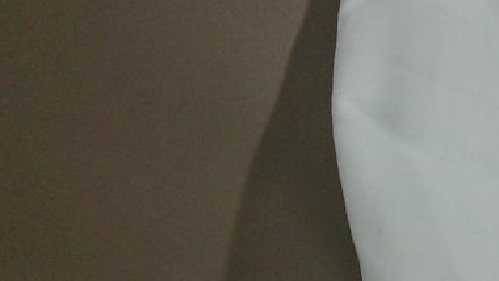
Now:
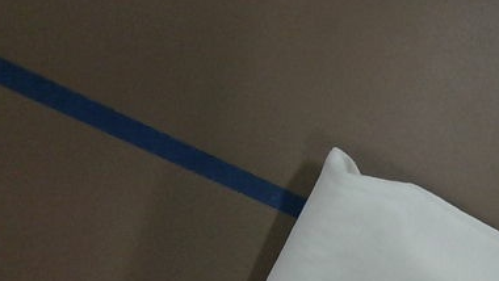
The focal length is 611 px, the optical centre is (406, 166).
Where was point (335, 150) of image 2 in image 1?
out of view
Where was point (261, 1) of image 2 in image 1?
out of view
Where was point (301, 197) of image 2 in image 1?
out of view
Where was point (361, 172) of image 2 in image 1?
out of view
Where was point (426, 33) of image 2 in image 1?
out of view
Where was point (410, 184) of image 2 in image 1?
out of view
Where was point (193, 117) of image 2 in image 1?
out of view
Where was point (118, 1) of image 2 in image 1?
out of view
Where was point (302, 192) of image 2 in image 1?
out of view
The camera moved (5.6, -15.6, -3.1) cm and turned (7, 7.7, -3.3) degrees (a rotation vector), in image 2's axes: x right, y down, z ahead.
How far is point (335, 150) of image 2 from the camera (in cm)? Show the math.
In image 1: out of view, so can't triangulate
Depth ≈ 28.9 cm
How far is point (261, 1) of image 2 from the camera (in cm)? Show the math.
In image 1: out of view, so can't triangulate
Depth ≈ 28.9 cm
